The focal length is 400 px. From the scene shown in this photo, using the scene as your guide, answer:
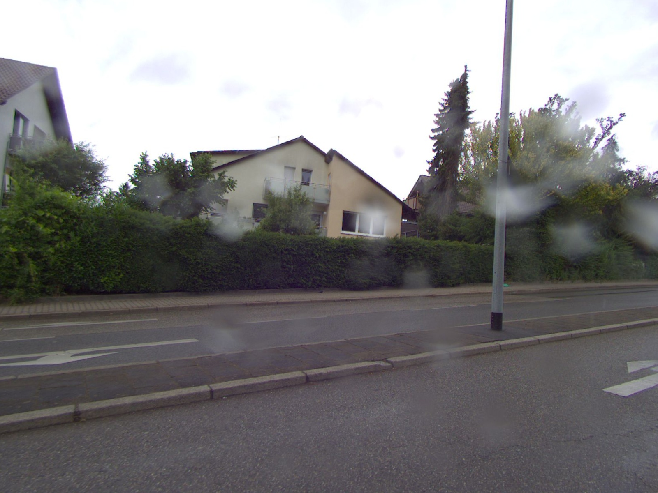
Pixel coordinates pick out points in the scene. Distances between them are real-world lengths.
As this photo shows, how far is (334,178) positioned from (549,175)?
13.2 metres

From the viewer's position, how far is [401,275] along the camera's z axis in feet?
62.1

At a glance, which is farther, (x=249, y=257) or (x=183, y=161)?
(x=183, y=161)

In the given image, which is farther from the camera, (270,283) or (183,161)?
(183,161)

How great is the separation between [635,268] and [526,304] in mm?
27313

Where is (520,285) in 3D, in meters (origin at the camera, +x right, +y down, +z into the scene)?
(9.87, 1.95, 21.44)

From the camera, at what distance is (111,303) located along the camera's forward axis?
1118 cm

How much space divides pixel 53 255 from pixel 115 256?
1636 millimetres

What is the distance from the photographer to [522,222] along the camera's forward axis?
80.6ft

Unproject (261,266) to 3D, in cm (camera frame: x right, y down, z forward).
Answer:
(-253, 70, 1498)

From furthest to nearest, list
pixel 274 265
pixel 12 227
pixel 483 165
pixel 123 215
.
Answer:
pixel 483 165 → pixel 274 265 → pixel 123 215 → pixel 12 227

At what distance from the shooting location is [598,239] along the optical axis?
32432mm

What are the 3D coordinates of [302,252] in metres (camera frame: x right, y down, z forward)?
(-1.09, 0.22, 16.10)

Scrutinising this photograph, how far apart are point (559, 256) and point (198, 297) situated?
79.9 feet

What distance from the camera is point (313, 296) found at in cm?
1420

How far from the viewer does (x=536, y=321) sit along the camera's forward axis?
886cm

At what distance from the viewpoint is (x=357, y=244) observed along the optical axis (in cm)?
1745

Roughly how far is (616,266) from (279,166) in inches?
1037

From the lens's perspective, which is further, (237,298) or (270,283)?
(270,283)

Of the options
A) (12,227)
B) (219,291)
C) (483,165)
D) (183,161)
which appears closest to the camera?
(12,227)

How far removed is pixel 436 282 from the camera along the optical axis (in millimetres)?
20364

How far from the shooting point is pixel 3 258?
1058 centimetres

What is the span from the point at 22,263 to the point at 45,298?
1.13m
